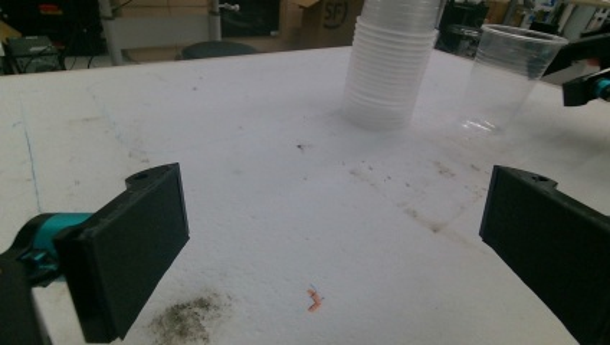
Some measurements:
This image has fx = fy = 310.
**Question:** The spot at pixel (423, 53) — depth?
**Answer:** 26.2 centimetres

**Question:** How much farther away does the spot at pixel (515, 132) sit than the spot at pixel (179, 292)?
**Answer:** 19.3 centimetres

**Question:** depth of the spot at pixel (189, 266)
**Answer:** 15.1 centimetres

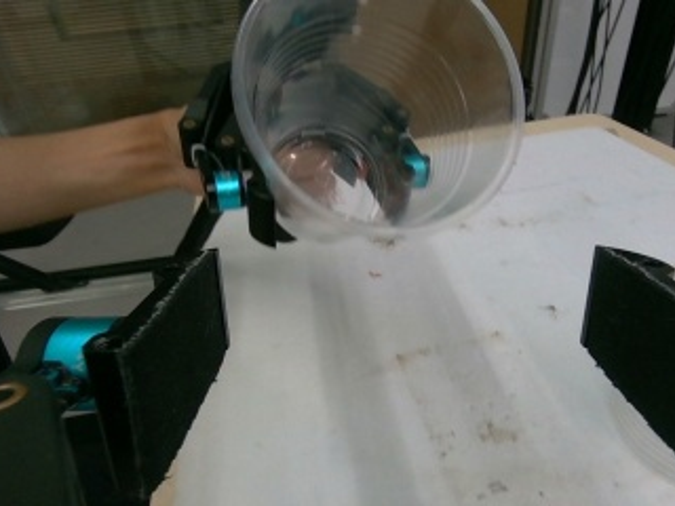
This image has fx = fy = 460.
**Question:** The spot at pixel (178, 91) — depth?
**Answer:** 211.1 centimetres

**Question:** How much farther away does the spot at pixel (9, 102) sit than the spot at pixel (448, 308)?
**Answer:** 170.1 centimetres

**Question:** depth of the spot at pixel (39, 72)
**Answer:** 199.3 centimetres

